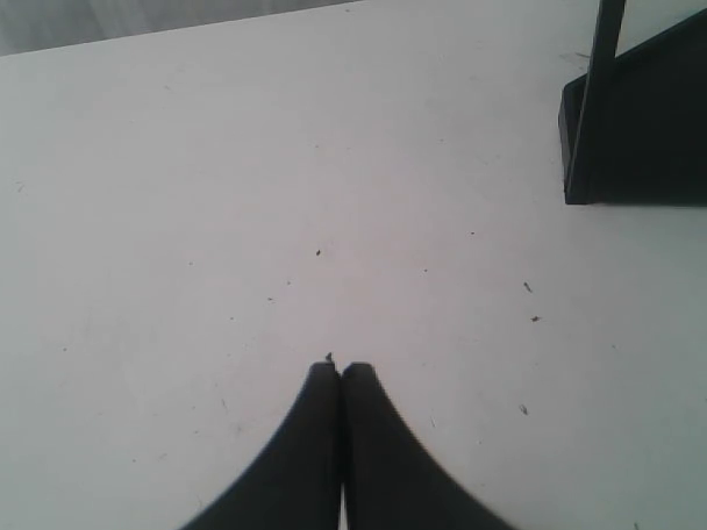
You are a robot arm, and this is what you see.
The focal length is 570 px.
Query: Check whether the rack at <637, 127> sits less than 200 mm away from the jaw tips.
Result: no
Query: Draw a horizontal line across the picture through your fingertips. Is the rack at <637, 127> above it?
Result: yes
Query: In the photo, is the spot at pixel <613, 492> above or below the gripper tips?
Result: below
